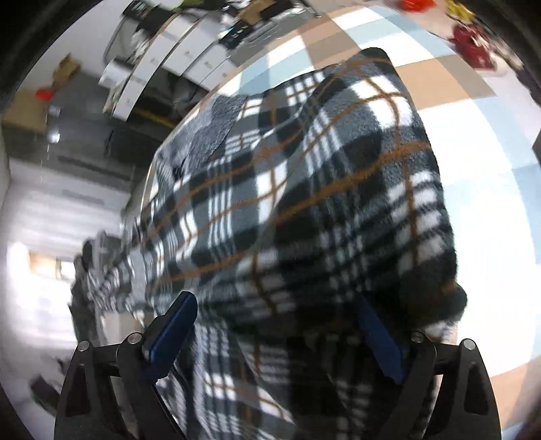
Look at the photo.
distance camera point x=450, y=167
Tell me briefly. Point x=450, y=167 sits about 3.0 in away.
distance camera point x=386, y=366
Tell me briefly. Point x=386, y=366 sits about 2.4 in away.
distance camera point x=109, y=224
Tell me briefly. Point x=109, y=224 sits about 95.2 in away.
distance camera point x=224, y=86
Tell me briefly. Point x=224, y=86 sits about 10.5 in away.
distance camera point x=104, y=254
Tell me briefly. Point x=104, y=254 sits about 50.0 in away.
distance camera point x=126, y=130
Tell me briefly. Point x=126, y=130 sits about 48.4 in away.
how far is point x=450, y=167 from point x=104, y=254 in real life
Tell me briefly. I get 75.5 in.
